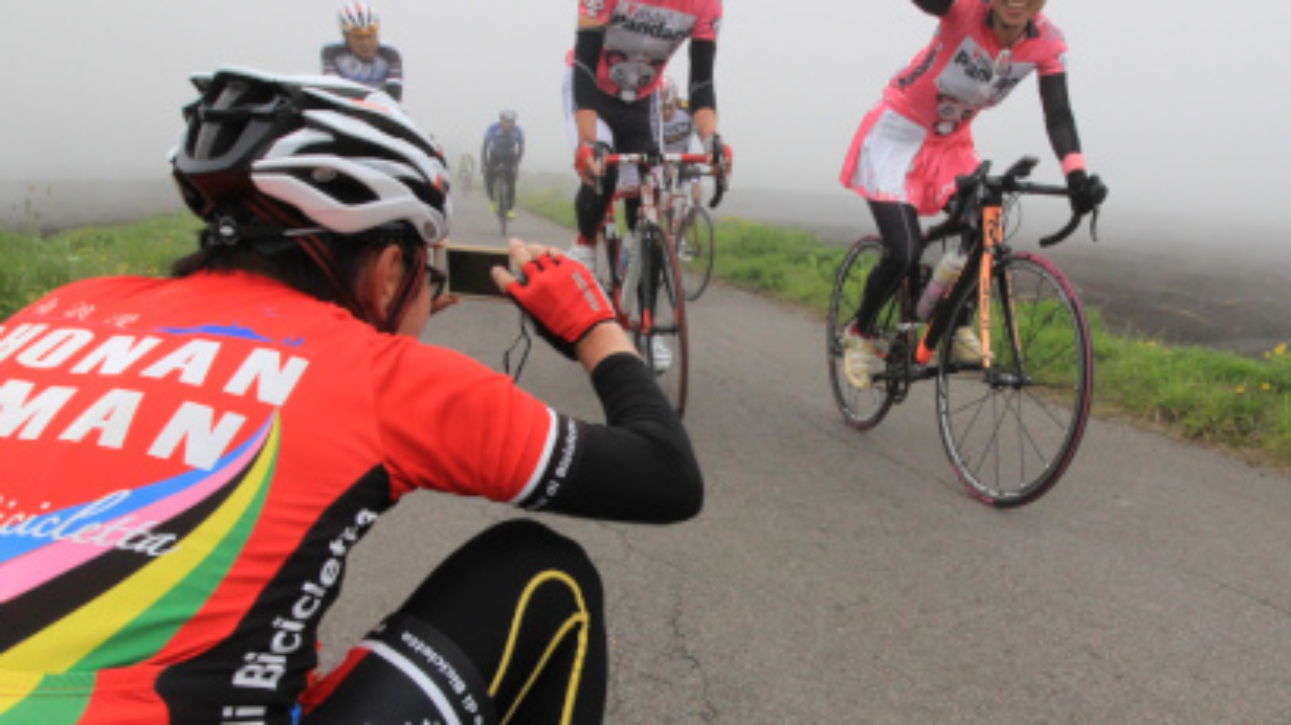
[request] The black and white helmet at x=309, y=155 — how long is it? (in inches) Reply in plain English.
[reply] The length of the black and white helmet at x=309, y=155 is about 10.3 inches.
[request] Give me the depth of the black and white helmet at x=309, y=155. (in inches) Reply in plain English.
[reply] Judging by eye, the black and white helmet at x=309, y=155 is 43.6 inches from the camera.
